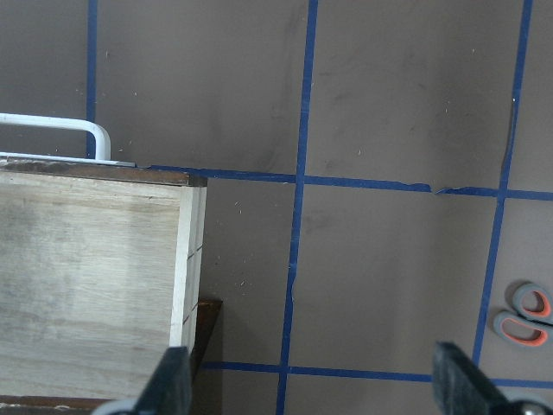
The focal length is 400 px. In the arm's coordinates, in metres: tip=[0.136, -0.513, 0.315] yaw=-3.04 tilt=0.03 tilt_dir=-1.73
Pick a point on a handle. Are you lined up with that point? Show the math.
Handle: at (6, 118)
Where the gripper would land: (288, 237)
Error right in the picture ≈ -0.228 m
Error up in the picture ≈ 0.124 m
Picture right, in the arm's axes = (cos(yaw), sin(yaw)) = (cos(-3.04), sin(-3.04)) = (-0.995, -0.101)
Picture up, in the arm's axes = (-sin(yaw), cos(yaw)) = (0.101, -0.995)
Move = error right · picture right + error up · picture up = -0.228 · (-0.995, -0.101) + 0.124 · (0.101, -0.995) = (0.239, -0.100) m
Goal = tip + move = (0.136, -0.513) + (0.239, -0.100) = (0.375, -0.613) m
Length of the move = √(0.239² + (-0.100)²) = 0.259 m
Lined up (within 0.02 m)? 0.259 ≥ 0.02, so no
